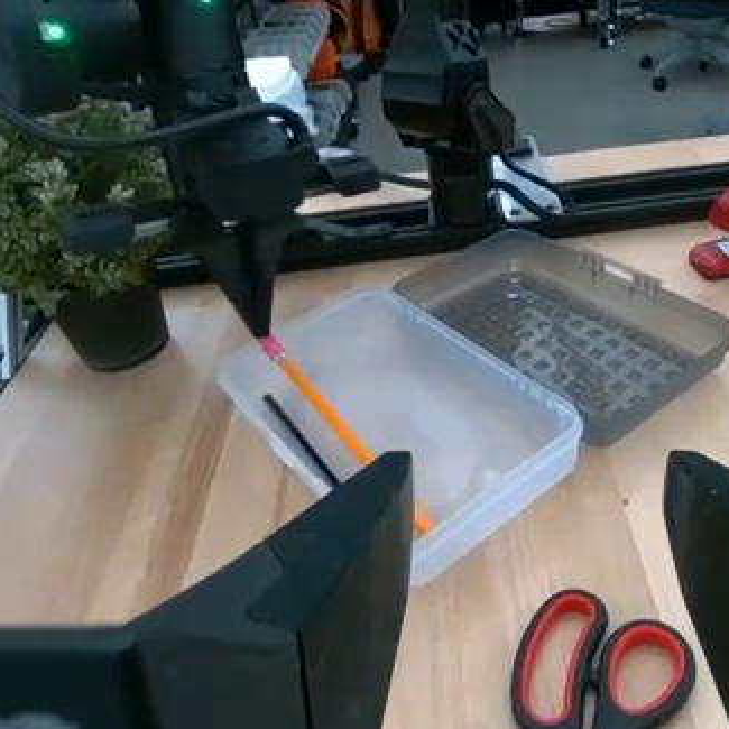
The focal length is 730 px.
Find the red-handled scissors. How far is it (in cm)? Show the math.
Pixel: (602, 674)
Endpoints: (516, 652), (671, 717)
Size in pixels = sqrt((671 - 516)^2 + (717 - 652)^2) = 168 px
Actual size: about 6.8 cm
Distance = focal length * actual size / size in pixels = 730 * 6.8 / 168 = 29.5 cm
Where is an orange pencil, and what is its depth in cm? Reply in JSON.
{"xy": [272, 346], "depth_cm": 47.8}
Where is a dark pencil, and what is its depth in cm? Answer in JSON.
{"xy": [272, 404], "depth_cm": 47.7}
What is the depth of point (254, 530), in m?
0.40
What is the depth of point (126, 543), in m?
0.40
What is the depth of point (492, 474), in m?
0.41
